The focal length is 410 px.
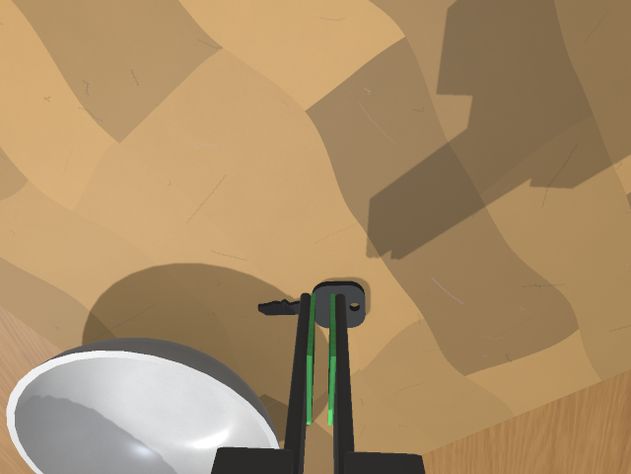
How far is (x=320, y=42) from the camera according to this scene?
0.380 feet

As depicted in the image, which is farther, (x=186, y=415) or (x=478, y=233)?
(x=186, y=415)

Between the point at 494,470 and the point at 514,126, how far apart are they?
171 millimetres

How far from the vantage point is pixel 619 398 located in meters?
0.175

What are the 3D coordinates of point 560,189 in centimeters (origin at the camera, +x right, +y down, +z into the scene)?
(7.9, -1.5, 13.2)

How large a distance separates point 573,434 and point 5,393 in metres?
0.268

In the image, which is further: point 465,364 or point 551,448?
point 551,448

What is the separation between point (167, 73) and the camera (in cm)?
12.2

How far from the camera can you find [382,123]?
0.125 m

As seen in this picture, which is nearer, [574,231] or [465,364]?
[574,231]

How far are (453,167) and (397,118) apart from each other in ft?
0.079

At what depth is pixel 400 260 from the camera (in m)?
0.148

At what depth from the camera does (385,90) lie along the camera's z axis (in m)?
0.121

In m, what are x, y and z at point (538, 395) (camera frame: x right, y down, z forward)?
(0.096, 0.068, 0.176)

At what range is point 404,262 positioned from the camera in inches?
5.83

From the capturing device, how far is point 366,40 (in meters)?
0.115

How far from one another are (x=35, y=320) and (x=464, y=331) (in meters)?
0.177

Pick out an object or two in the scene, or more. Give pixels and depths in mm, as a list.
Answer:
- bowl (133,410): 189 mm
- key (322,303): 155 mm
